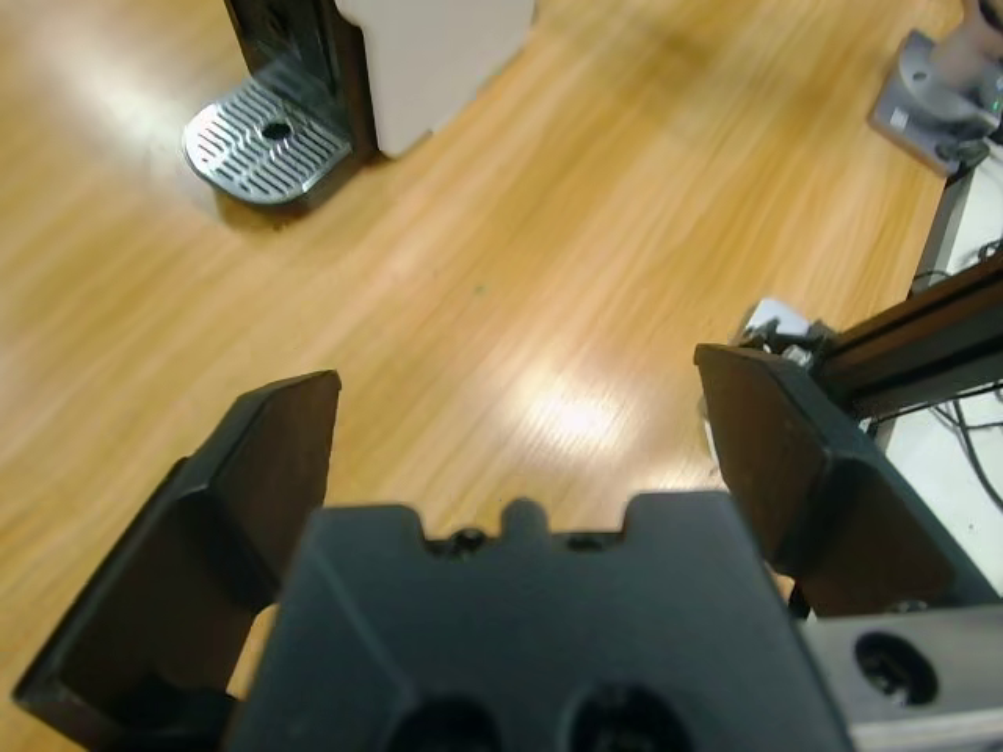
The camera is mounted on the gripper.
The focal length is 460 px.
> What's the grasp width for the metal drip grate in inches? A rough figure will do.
3 in
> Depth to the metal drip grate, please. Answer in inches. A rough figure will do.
11 in
